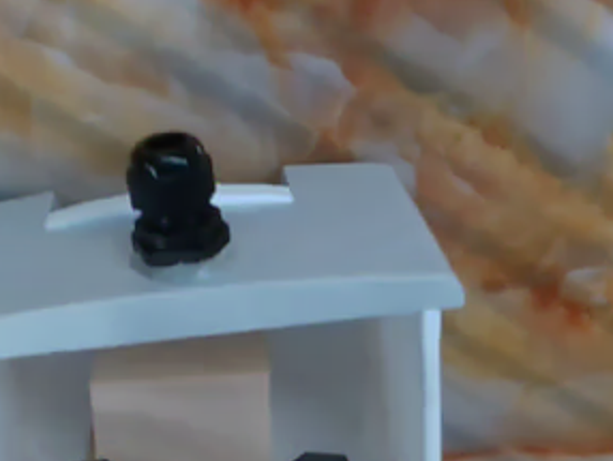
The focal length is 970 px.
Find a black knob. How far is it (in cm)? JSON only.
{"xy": [183, 234], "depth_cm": 27.9}
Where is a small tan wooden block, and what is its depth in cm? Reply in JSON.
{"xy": [176, 391], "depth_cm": 31.7}
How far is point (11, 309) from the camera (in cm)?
27.8
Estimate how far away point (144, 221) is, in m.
0.281
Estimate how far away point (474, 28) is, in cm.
34.0
